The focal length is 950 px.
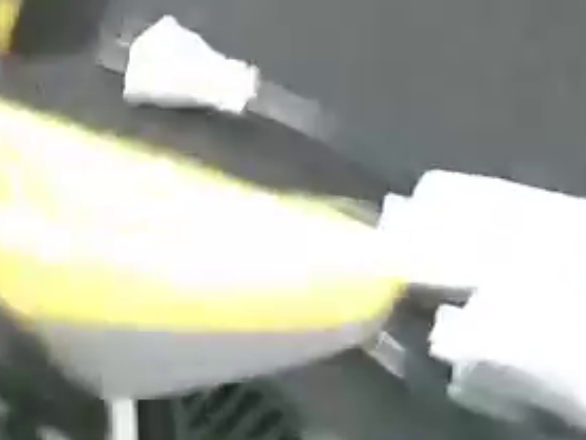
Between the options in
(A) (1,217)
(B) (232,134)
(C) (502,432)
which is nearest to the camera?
(A) (1,217)

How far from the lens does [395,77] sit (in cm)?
31.8

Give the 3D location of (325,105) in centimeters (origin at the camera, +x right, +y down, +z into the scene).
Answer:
(1.0, -3.7, 30.8)

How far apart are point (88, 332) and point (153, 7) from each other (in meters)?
0.267

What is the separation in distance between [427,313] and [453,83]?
8.8 cm

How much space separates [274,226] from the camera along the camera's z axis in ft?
0.293

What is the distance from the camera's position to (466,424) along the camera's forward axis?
0.807ft

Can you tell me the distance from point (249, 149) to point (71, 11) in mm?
136

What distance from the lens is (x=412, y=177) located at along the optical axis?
29.5 centimetres

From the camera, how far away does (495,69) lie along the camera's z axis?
325 millimetres

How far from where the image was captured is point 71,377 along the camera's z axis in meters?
0.079

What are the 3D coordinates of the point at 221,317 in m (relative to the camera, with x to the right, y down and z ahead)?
(-0.006, 0.008, 0.083)

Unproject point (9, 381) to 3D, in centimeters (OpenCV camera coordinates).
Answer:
(-2.2, 1.3, 7.3)

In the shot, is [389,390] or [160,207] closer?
[160,207]

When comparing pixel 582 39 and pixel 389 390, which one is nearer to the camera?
pixel 389 390

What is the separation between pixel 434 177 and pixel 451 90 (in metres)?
0.039

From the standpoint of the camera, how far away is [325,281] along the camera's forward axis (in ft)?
0.294

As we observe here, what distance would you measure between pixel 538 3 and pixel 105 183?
0.294 metres

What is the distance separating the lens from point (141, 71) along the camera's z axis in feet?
1.010

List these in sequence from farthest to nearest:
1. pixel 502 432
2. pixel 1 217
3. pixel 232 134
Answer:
pixel 232 134 → pixel 502 432 → pixel 1 217

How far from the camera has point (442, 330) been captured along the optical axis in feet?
0.844

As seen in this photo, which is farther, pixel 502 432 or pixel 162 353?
pixel 502 432
